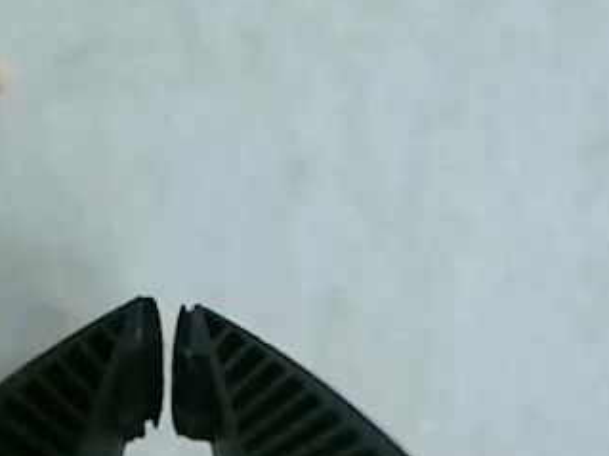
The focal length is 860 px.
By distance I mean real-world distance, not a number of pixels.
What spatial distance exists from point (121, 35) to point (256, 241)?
5.4 centimetres

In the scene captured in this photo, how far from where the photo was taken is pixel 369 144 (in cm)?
20.8

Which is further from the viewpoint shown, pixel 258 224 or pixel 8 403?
pixel 258 224

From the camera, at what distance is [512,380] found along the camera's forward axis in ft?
0.77

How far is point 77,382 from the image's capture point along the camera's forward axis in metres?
0.11

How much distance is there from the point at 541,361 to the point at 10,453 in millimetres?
171

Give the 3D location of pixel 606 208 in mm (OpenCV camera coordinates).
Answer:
(80, -5, 244)

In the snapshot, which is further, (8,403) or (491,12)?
(491,12)

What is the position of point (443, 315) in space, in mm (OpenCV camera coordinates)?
(34, 22, 222)

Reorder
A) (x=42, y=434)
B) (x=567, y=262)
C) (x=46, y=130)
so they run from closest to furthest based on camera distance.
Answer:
(x=42, y=434)
(x=46, y=130)
(x=567, y=262)

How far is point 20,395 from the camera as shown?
10.3 centimetres

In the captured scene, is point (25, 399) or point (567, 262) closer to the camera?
point (25, 399)

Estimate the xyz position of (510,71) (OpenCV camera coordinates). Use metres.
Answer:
(0.051, -0.039, 0.225)

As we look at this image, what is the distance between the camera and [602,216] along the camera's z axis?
24.3 centimetres

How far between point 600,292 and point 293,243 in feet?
0.31

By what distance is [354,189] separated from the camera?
0.21 m

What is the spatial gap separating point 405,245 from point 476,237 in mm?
21

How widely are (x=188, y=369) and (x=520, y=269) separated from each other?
13.1 cm

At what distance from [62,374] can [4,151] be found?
0.07 m

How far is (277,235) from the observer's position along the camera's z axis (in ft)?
0.65

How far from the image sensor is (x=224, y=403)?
109 mm

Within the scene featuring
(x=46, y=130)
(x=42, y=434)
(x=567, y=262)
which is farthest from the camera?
(x=567, y=262)

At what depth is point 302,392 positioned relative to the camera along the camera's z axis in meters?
0.11
